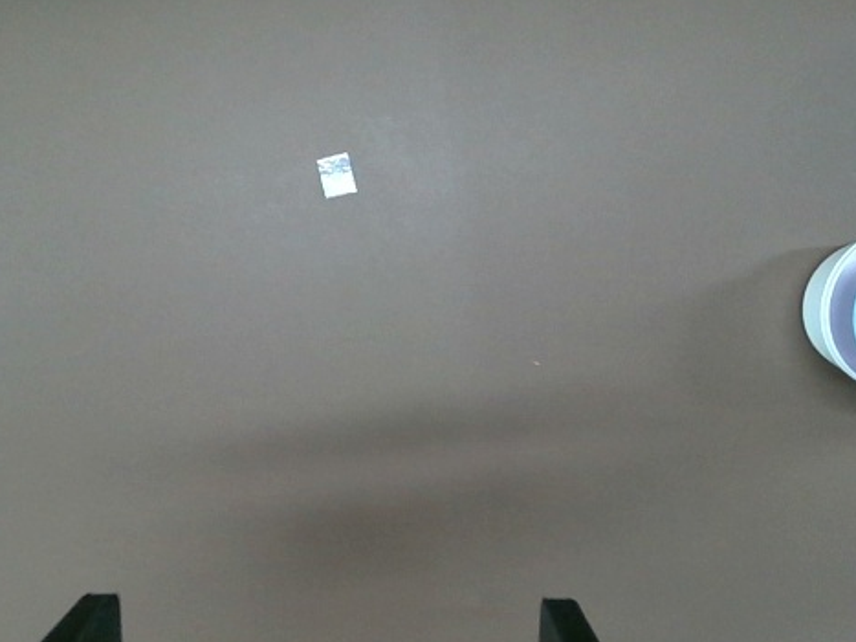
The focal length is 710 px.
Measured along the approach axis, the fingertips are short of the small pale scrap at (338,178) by 15.2 inches.
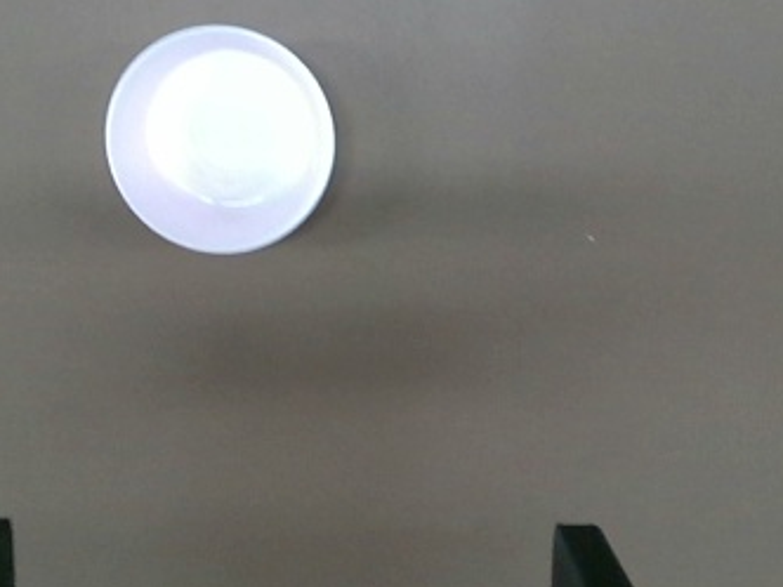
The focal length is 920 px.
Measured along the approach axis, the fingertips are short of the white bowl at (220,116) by 14.2 inches.
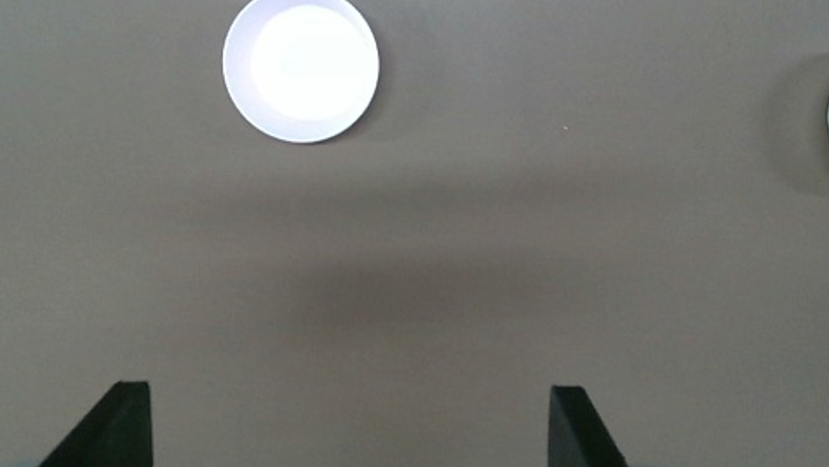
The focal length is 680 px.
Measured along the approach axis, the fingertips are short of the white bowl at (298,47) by 15.7 inches.
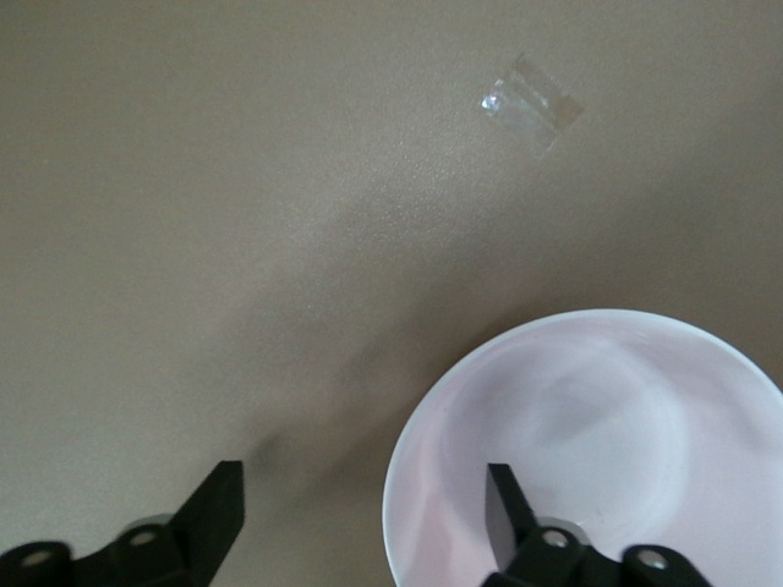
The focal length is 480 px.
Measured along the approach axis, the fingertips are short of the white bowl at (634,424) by 0.3 inches.
